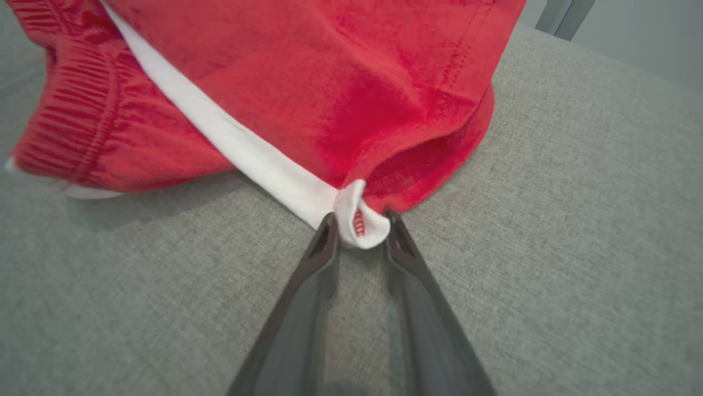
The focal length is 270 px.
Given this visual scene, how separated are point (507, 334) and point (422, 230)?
4.1cm

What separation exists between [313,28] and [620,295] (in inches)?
6.05

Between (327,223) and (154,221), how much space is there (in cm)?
6.7

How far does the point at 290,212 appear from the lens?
10.2 cm

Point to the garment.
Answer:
(330,83)

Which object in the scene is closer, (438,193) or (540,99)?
(438,193)

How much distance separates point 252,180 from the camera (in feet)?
0.35

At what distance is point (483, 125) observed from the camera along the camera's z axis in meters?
0.12

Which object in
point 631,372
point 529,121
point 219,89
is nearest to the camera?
point 631,372

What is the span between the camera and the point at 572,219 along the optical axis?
0.11 metres

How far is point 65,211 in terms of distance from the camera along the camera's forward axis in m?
0.10

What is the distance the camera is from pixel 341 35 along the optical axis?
114 millimetres

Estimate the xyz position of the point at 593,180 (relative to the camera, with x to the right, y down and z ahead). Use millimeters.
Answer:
(110, -8, 119)

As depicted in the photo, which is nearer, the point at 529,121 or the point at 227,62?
the point at 227,62

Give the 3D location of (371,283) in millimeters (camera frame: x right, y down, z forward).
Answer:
(6, 29, 89)

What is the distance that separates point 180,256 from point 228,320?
0.099 feet

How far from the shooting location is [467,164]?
0.12 m

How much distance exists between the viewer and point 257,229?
98 mm
